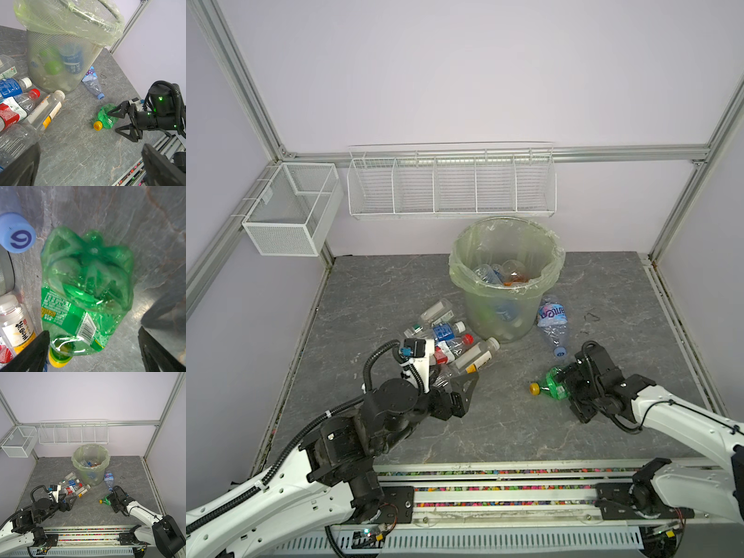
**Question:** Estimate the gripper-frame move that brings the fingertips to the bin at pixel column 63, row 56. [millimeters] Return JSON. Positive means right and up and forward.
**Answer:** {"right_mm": -62, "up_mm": 42, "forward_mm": 224}

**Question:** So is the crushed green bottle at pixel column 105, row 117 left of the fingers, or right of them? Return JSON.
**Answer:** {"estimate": "right"}

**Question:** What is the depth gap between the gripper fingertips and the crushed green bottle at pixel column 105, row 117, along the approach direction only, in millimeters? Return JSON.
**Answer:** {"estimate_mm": 260}

